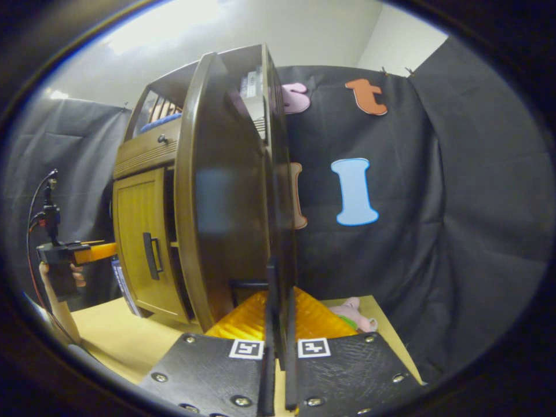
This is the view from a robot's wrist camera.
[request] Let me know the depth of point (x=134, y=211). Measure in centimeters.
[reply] Approximately 42.7 centimetres.
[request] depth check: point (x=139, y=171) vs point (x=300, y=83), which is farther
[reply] Point (x=300, y=83) sits farther back.
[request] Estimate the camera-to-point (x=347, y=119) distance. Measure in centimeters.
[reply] It's roughly 70.8 centimetres from the lens.
